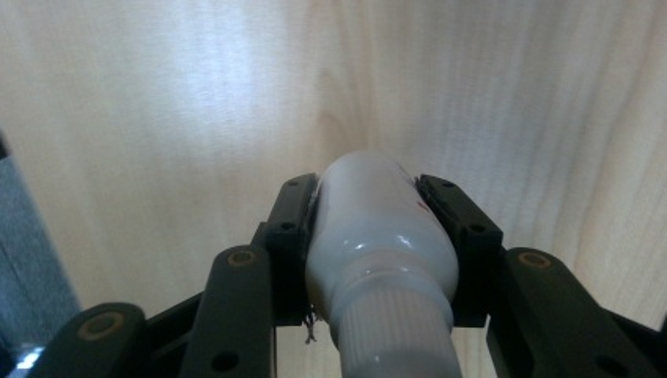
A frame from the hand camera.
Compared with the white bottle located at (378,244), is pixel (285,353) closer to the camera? Nope.
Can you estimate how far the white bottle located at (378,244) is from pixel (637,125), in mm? 131
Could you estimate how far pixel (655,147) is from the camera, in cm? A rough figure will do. 14
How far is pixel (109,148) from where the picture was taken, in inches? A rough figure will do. 5
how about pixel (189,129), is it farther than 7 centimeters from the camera Yep.
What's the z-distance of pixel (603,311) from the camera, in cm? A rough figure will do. 6
